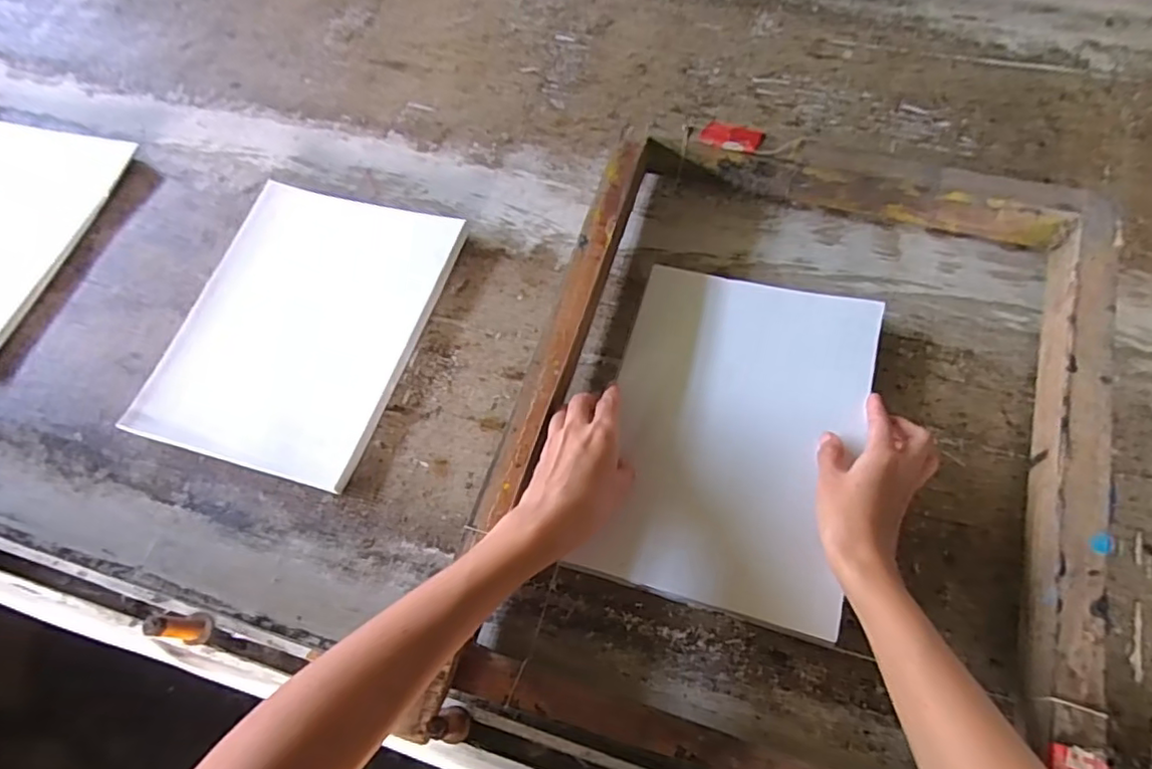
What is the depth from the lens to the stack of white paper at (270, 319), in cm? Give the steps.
Edges: (355, 200), (227, 462)
Real size parallel to the image plane ≈ 25.5 cm
Size in pixels = √((355 - 227)² + (462 - 200)²) = 292 px
Focal length ≈ 600 px
Distance from the camera = focal length · real size / size in pixels = 600 · 25.5 / 292 = 52.4 cm
